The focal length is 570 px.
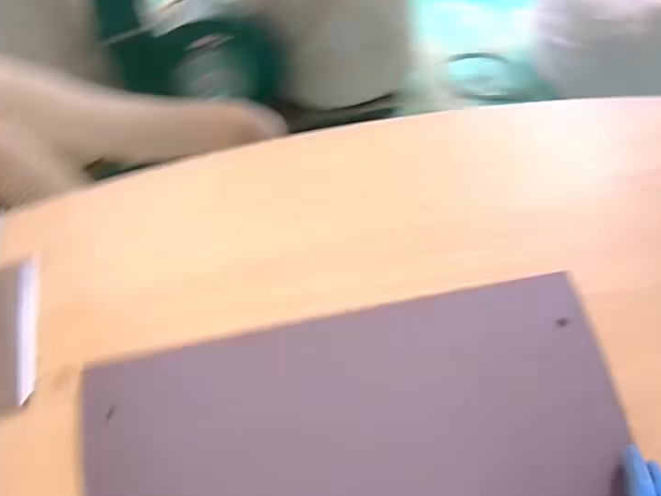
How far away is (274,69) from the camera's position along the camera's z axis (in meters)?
1.852

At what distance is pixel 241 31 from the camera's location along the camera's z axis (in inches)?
68.18

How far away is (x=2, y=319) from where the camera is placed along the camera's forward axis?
624 millimetres

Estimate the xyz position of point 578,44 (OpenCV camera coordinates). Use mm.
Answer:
(1036, -890, 2116)

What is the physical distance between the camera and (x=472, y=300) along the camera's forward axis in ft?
1.980

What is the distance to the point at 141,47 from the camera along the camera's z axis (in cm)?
160.4

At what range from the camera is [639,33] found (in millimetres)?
1926

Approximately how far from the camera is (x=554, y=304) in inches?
23.35

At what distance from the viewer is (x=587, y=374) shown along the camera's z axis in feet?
1.808

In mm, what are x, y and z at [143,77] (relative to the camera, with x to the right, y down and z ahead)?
(-553, -542, 1620)

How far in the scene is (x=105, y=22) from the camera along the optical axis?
1.507 metres
